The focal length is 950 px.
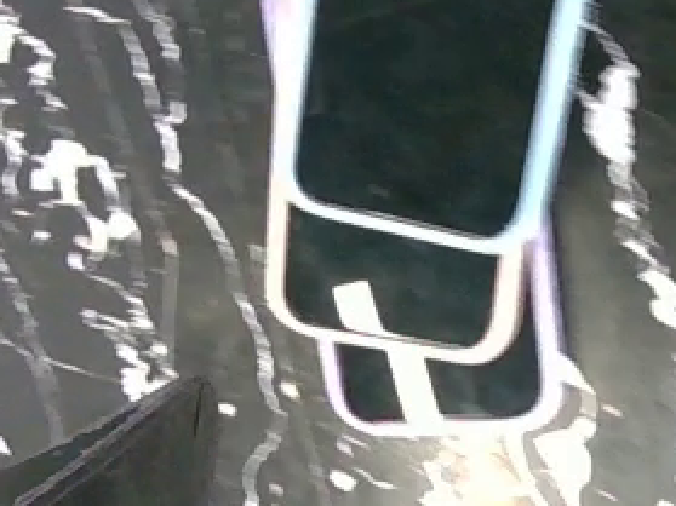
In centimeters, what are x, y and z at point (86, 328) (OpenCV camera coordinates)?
(-8.9, 2.8, 36.3)

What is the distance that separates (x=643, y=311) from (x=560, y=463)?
59mm

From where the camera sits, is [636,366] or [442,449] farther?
[442,449]

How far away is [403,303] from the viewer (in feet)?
0.925

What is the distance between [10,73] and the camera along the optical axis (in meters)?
0.353

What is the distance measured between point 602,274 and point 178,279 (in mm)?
148

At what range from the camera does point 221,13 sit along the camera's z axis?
0.317 m

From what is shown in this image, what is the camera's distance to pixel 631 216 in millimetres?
276

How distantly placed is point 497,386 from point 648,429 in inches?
1.96

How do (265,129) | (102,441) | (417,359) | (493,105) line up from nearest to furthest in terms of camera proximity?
1. (102,441)
2. (493,105)
3. (417,359)
4. (265,129)

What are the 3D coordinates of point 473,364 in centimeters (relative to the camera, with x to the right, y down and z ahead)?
(4.2, 3.4, 29.0)

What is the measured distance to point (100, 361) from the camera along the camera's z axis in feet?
1.193

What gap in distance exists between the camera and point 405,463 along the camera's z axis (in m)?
0.322

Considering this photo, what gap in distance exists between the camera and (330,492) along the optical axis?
33.6cm

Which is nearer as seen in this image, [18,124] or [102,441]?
[102,441]

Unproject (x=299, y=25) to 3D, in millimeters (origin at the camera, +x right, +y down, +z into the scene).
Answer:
(-10, -62, 268)

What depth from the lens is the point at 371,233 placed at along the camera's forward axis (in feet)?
0.925

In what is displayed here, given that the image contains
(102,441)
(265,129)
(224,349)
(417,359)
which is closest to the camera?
(102,441)

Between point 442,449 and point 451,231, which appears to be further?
point 442,449

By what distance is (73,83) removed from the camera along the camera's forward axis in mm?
344

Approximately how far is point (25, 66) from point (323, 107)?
0.439 ft

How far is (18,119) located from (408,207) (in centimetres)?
16.3

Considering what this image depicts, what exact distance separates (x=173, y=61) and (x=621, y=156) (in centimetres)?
15.1
